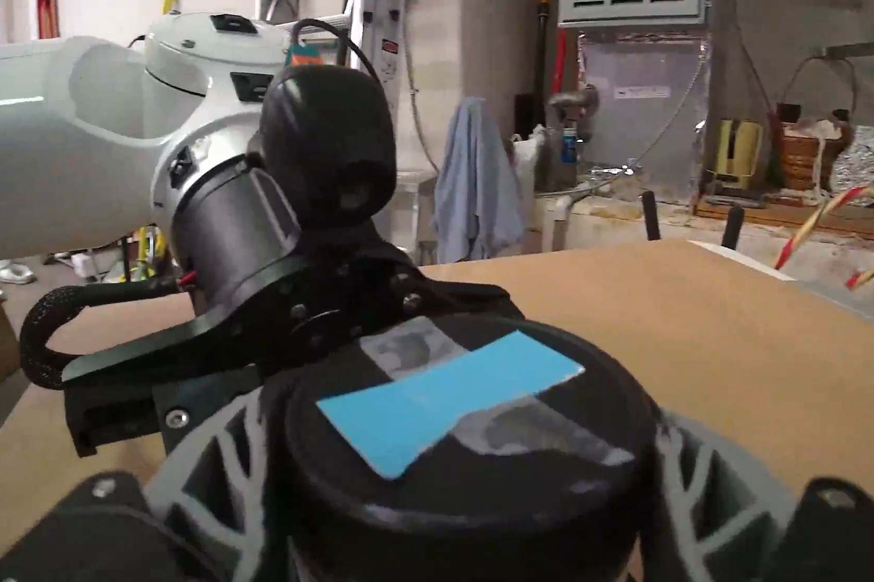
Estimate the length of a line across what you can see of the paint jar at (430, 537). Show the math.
Physical span ≈ 5.7 cm
Opposite edges: (291, 520), (627, 561)
Span in the image = √((627 − 291)² + (561 − 520)²) = 338 px
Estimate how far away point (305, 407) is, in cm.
9.5
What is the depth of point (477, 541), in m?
0.069
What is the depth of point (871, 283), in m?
1.047
